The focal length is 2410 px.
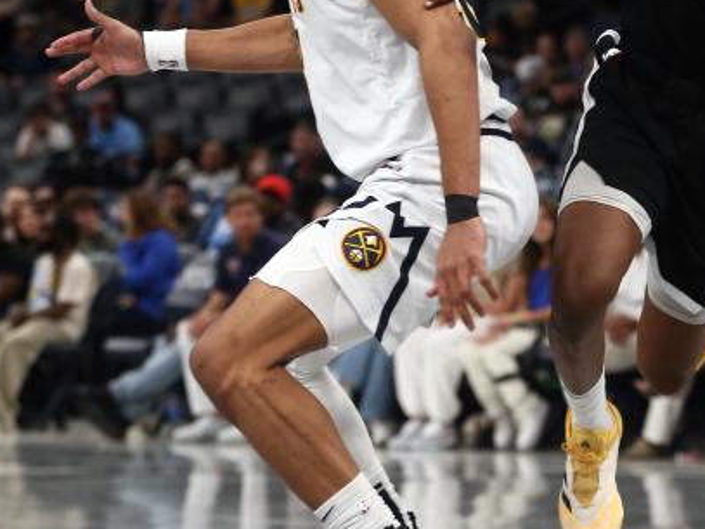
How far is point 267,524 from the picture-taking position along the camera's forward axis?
28.2 ft

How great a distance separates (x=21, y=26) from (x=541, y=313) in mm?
10298

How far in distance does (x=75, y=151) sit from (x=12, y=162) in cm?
109

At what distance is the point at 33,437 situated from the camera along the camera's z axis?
1415 centimetres

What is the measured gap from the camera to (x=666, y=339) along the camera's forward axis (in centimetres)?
591

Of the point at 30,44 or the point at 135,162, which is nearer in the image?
the point at 135,162

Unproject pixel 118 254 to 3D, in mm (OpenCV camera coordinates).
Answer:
(-1434, -66, 14972)

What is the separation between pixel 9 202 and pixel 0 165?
12.2ft

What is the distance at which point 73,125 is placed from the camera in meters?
18.7

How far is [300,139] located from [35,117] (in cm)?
428

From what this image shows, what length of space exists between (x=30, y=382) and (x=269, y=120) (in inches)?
144

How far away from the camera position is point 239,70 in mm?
5536

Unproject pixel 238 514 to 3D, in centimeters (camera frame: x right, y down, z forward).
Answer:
(-42, 93, 905)

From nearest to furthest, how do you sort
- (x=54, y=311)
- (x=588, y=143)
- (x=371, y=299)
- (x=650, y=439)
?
(x=371, y=299), (x=588, y=143), (x=650, y=439), (x=54, y=311)

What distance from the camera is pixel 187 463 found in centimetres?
1189

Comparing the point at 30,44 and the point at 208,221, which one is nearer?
the point at 208,221

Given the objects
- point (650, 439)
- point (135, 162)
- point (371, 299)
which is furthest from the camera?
point (135, 162)

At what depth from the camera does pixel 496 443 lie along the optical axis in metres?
12.7

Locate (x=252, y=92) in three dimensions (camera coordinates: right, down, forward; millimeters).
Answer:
(-814, -1391, 19636)

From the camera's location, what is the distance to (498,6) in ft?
66.2

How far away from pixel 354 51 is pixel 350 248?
1.37 ft

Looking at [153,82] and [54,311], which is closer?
[54,311]

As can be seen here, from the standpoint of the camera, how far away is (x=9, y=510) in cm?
918
